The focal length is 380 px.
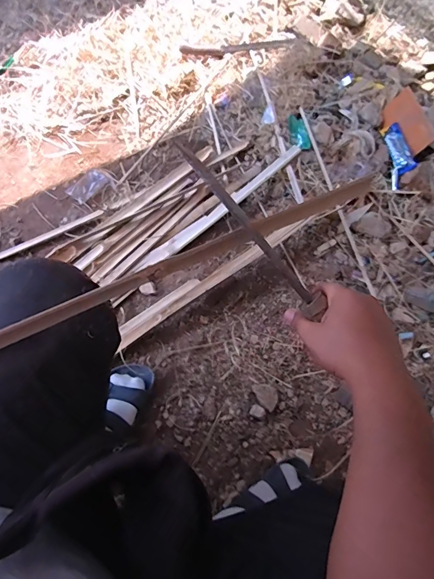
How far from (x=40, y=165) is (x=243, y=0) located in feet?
3.078

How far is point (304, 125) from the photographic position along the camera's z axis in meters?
1.077

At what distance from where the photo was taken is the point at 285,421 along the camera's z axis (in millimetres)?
778

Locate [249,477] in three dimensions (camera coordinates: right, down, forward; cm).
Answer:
(6.4, 36.5, 73.6)

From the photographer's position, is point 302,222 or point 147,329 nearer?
point 147,329

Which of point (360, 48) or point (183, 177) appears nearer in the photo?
point (183, 177)

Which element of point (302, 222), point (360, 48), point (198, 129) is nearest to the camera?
point (302, 222)

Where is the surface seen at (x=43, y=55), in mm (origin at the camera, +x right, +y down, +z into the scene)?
(-534, -719, 1163)

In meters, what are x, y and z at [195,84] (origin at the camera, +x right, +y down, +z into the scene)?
(-0.065, -0.625, 1.151)

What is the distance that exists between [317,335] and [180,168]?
773mm

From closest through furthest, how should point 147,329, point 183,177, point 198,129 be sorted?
point 147,329 → point 183,177 → point 198,129

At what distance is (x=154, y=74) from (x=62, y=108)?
11.64 inches

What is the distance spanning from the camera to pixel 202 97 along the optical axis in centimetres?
114.9

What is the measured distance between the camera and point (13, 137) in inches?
43.38

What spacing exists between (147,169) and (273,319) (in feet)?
1.807

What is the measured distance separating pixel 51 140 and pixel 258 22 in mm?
783

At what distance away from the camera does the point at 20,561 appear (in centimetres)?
27.6

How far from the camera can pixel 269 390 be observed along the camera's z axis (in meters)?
0.802

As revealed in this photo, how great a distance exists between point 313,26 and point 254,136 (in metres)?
0.498

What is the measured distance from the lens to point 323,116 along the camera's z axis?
1078 millimetres

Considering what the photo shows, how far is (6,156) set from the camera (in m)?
1.056

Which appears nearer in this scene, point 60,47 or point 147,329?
point 147,329

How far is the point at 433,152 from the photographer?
1011mm
